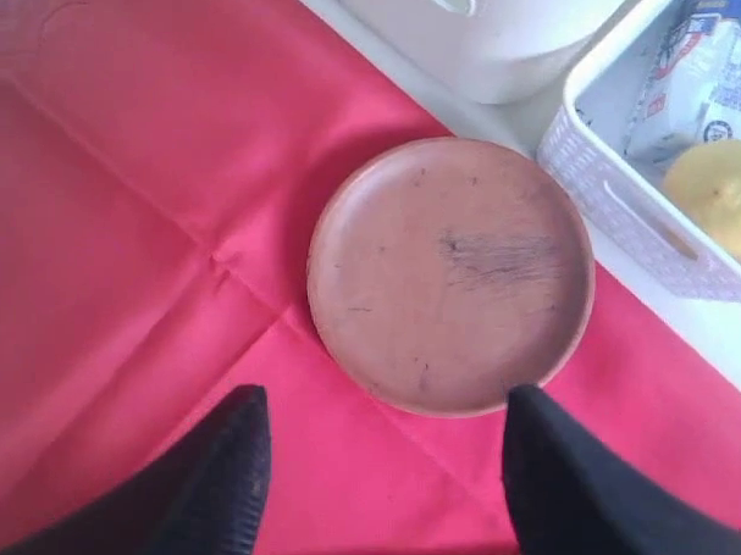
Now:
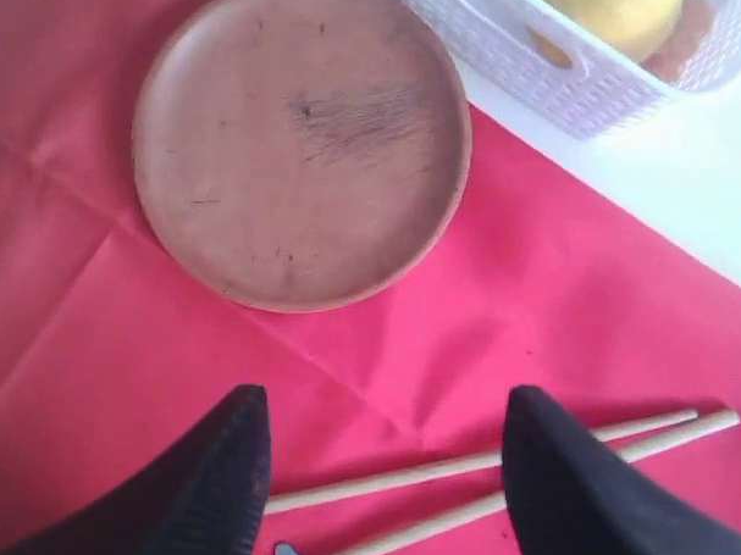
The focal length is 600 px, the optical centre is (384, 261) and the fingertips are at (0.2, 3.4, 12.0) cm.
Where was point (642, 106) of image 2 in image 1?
out of view
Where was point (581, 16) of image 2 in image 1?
[717, 232]
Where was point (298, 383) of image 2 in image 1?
[418, 473]
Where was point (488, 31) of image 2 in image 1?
[622, 211]
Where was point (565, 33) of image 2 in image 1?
[699, 242]
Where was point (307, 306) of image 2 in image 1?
[437, 412]
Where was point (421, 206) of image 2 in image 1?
[543, 341]
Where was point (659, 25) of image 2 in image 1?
out of view
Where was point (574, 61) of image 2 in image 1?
[700, 258]
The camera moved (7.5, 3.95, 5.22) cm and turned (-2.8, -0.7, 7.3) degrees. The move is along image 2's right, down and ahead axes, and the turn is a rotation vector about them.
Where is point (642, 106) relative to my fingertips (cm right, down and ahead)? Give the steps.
Same point in image 1: out of view, so can't triangulate
Estimated depth ≈ 21.5 cm
Right of the camera ≈ 9.1 cm
Down from the camera ≈ -5.5 cm
From the fingertips = (right, down, depth) - fingertips = (9.1, -5.5, 21.5) - (0.2, 3.4, 12.0) = (8.9, -8.9, 9.5) cm
Between the fingers? no
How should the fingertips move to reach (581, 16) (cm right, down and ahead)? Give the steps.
Same point in image 1: (717, 232)
Lens distortion: small
Corrected for the turn = (717, 232) rotated by (2.8, 0.7, -7.3) degrees = (720, 159)
Disparity in y = 159 - 16 = 143 px
Pixels from centre = 159 - 261 = -102 px
Depth = (focal length · move down - pixels from centre · move ahead) / disparity = (600 · 3.95 - (-102) · 5.22) / 143 = (2370 - (-532.44)) / 143 = 2902.44 / 143 = 20.3 cm
Right of the camera = (x - centre x) · depth / focal length = (581 - 384) · 20.3 / 600 = 6.7 cm
Down from the camera = (y - centre y) · depth / focal length = (16 - 261) · 20.3 / 600 = -8.3 cm
From the fingertips = (right, down, depth) - fingertips = (6.7, -8.3, 20.3) - (0.2, 3.4, 12.0) = (6.5, -11.7, 8.3) cm
Between the fingers? no
